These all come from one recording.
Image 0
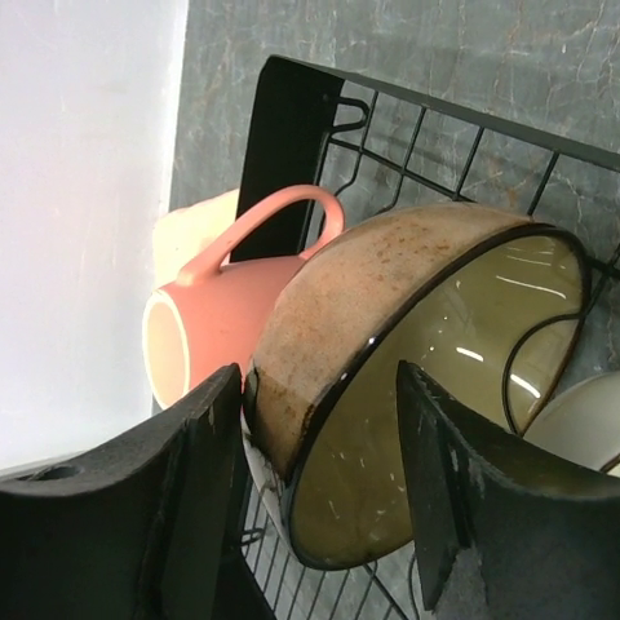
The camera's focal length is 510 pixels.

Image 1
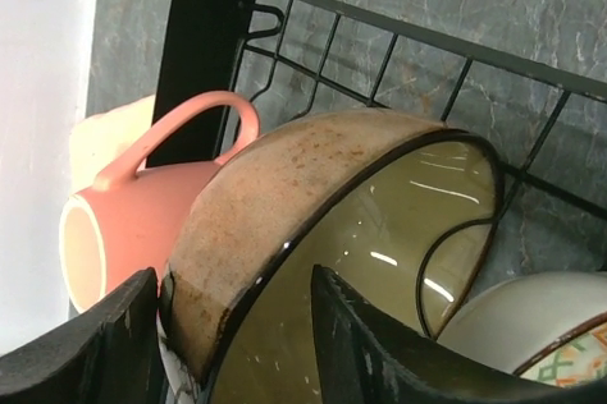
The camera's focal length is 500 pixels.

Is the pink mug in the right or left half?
left
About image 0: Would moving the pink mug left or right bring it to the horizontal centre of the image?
right
